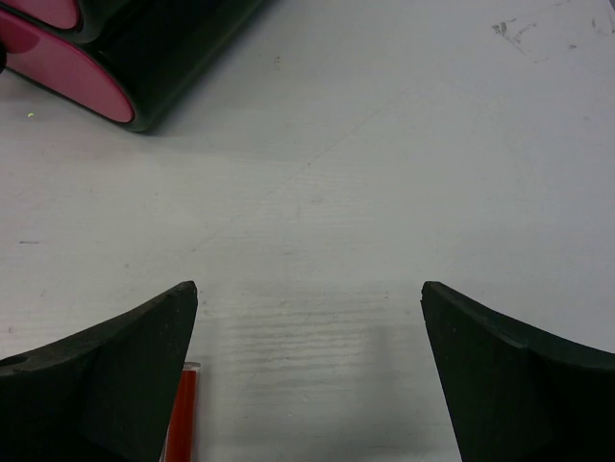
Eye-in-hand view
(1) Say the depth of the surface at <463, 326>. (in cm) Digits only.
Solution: 10.8
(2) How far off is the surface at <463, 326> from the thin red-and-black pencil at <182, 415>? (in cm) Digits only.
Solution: 12.4
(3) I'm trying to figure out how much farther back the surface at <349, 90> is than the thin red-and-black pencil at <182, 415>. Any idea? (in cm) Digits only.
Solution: 9.2
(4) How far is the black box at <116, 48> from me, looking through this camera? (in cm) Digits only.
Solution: 17.8
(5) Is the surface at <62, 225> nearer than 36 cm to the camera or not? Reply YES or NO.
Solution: YES
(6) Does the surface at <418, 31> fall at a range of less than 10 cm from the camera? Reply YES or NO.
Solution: NO
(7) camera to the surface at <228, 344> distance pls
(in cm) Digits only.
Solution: 18.1
